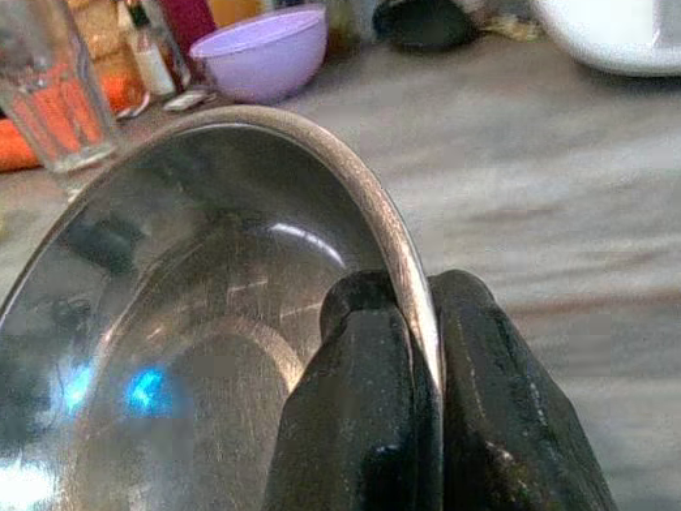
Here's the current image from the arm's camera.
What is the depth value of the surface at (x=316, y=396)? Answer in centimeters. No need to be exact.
7 cm

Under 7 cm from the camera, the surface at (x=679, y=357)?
no

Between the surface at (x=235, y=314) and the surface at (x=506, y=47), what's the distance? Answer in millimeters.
379 mm

